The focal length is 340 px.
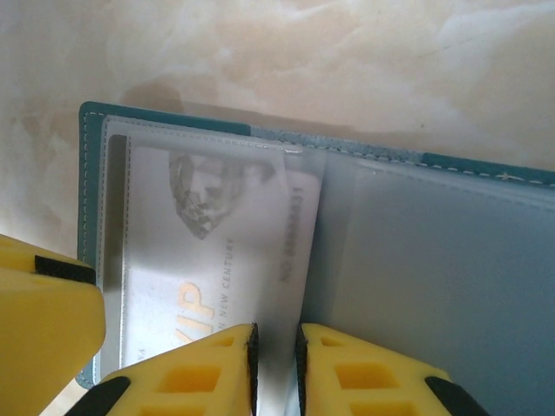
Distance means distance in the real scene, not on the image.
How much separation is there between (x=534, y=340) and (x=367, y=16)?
0.266 feet

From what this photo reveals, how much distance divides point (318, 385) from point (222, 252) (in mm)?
43

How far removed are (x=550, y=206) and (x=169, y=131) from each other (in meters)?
0.092

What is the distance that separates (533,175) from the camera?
0.230 ft

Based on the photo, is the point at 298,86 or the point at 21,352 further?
the point at 298,86

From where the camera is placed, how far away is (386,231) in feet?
0.262

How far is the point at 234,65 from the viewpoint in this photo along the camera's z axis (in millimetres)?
94

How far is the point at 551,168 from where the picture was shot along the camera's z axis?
69 mm

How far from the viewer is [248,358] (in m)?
0.075

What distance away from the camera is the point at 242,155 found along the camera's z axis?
0.088 m

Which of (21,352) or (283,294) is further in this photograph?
(283,294)

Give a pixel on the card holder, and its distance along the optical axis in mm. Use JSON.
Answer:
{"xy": [92, 173], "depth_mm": 109}

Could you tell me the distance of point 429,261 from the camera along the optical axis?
77 mm

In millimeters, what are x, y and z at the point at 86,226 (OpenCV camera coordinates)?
(-63, 6, 113)

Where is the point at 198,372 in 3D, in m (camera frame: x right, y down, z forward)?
(-0.016, 0.034, 0.070)

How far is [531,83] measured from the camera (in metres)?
0.069
